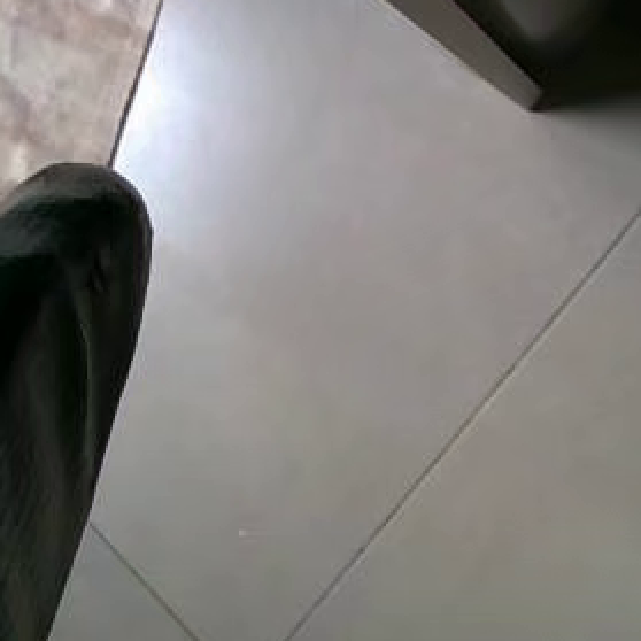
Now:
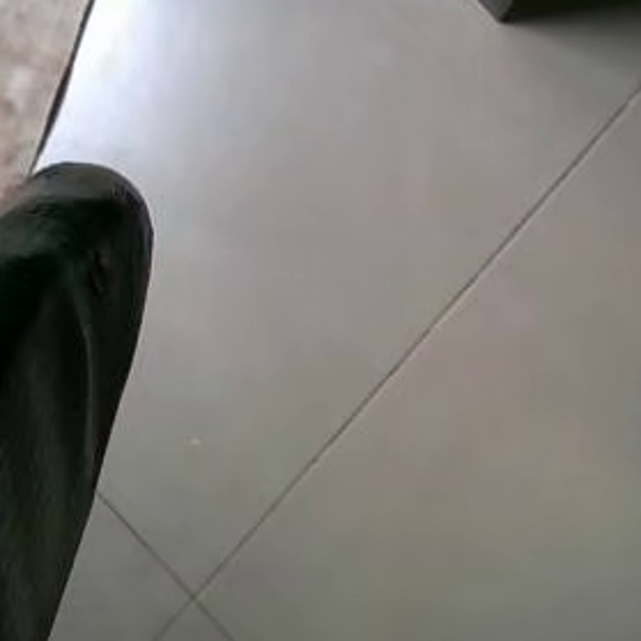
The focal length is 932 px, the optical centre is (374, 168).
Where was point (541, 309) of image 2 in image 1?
[582, 395]
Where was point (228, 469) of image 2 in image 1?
[276, 561]
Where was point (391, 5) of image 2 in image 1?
[423, 98]
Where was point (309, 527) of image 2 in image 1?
[358, 618]
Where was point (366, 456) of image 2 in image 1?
[413, 545]
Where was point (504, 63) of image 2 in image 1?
[536, 152]
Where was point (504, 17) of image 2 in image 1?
[534, 106]
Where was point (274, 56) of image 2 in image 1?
[310, 149]
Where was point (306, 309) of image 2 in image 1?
[349, 398]
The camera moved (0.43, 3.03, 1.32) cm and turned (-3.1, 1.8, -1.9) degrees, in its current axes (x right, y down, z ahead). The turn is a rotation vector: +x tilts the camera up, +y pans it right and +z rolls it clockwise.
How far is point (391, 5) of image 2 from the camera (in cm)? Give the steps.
In image 1: (423, 98)
Lens distortion: small
With the camera's turn undone = (423, 98) rotated by (3.1, -1.8, 1.9) degrees = (397, 48)
Disparity in y = 48 - 5 = 43 px
Pixels from centre = 48 - 168 = -120 px
Depth = (focal length * move down - pixels from centre * move ahead) / disparity = (932 * 3.03 - (-120) * 1.32) / 43 = (2823.96 - (-158.4)) / 43 = 2982.36 / 43 = 69.4 cm
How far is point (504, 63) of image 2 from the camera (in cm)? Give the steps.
In image 1: (536, 152)
Lens distortion: small
With the camera's turn undone = (536, 152) rotated by (3.1, -1.8, 1.9) degrees = (508, 107)
Disparity in y = 107 - 63 = 44 px
Pixels from centre = 107 - 168 = -61 px
Depth = (focal length * move down - pixels from centre * move ahead) / disparity = (932 * 3.03 - (-61) * 1.32) / 44 = (2823.96 - (-80.52)) / 44 = 2904.48 / 44 = 66.0 cm
